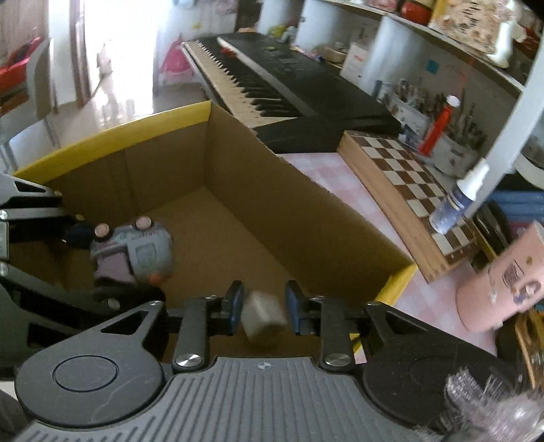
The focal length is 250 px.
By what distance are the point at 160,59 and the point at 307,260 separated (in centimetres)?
241.4

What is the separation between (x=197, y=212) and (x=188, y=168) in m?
0.052

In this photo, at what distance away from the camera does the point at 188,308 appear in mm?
83

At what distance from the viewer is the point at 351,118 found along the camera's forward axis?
0.439 m

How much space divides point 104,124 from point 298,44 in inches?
66.12

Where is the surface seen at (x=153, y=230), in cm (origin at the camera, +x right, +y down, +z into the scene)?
(-6.9, 0.3, 14.9)

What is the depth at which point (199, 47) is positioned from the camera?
773 mm

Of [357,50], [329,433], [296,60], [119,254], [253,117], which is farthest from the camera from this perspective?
[296,60]

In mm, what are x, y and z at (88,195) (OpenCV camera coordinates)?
(-164, -29, 196)

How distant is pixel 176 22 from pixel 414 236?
2.373 meters

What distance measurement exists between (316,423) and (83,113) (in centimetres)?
260.7

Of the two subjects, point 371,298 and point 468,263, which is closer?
point 371,298

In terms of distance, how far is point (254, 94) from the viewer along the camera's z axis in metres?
0.505

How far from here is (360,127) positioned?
430 mm

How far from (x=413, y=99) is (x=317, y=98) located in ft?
0.895

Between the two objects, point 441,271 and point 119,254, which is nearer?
point 119,254

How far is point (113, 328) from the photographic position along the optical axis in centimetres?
6.6

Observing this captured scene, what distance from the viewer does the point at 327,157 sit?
1.366 ft

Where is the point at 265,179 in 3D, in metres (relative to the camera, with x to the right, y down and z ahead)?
(0.001, -0.040, 0.217)

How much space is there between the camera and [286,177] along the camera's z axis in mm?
197

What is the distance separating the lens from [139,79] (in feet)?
6.842

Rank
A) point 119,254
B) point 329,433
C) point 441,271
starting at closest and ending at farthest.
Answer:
point 329,433 → point 119,254 → point 441,271
